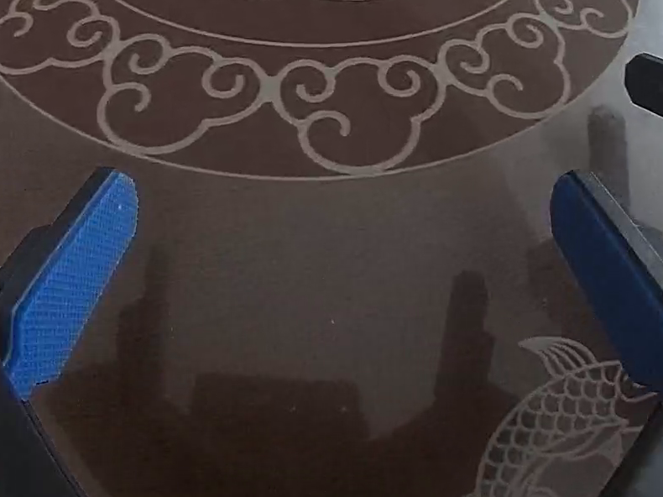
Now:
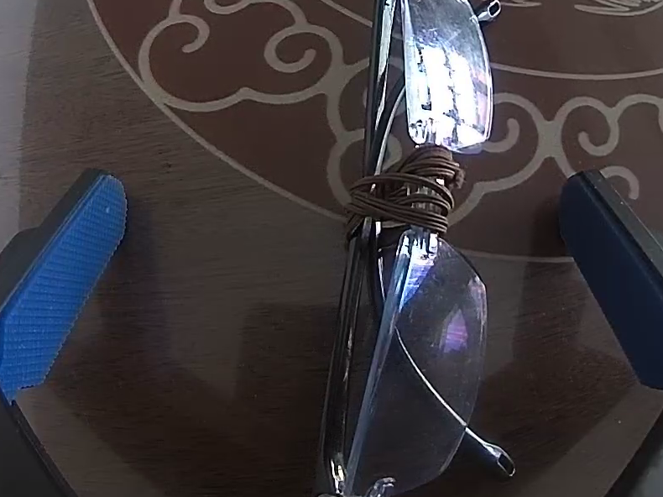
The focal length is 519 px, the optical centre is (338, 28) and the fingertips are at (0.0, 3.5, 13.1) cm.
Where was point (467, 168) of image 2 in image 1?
[198, 109]
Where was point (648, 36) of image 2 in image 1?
[380, 15]
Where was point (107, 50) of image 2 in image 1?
out of view
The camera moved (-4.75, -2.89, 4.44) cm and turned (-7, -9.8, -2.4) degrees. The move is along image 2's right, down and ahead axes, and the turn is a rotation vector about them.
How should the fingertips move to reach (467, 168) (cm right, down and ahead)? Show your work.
Same point in image 1: (198, 109)
Lens distortion: small
With the camera's turn undone = (198, 109) rotated by (7, 9.8, 2.4) degrees = (289, 39)
Disparity in x = 289 - 467 = -178 px
Pixels from centre = 289 - 338 = -49 px
Depth = (focal length * move right - pixels from centre * move ahead) / disparity = (519 * (-4.75) - (-49) * 4.44) / (-178) = (-2465.25 - (-217.56)) / (-178) = -2247.69 / (-178) = 12.6 cm
Right of the camera ≈ 3.3 cm
Down from the camera ≈ 3.6 cm
From the fingertips = (right, down, depth) - fingertips = (3.3, 3.6, 12.6) - (0.0, 3.5, 13.1) = (3.3, 0.1, -0.5) cm
Between the fingers? maybe
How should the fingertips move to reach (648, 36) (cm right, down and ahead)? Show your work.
Same point in image 1: (380, 15)
Lens distortion: too large to triangulate
Estimated depth ≈ 13.9 cm
Right of the camera ≈ 9.5 cm
Down from the camera ≈ 0.2 cm
From the fingertips = (right, down, depth) - fingertips = (9.5, 0.2, 13.9) - (0.0, 3.5, 13.1) = (9.5, -3.3, 0.8) cm
Between the fingers? no
